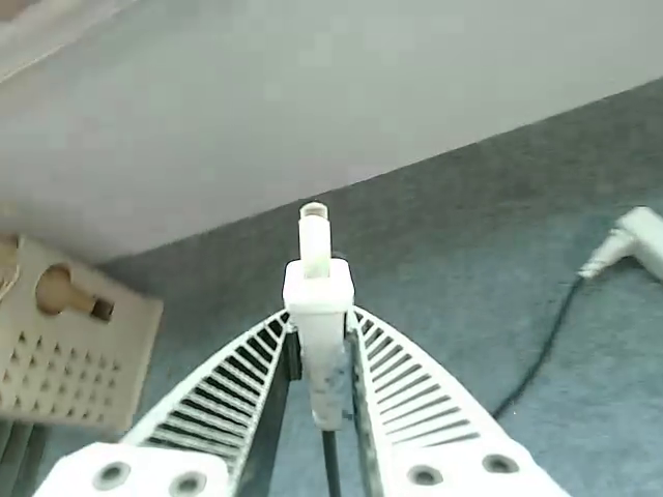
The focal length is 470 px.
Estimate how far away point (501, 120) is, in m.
0.404
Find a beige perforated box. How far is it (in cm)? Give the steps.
Location: (62, 353)
Endpoints: (61, 423), (83, 264)
Size in pixels = √((83 - 61)² + (423 - 264)²) = 161 px
Actual size ≈ 13.1 cm
Distance = focal length · actual size / size in pixels = 470 · 13.1 / 161 = 38.2 cm
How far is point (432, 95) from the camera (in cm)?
37.6
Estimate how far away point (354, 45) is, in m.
0.333
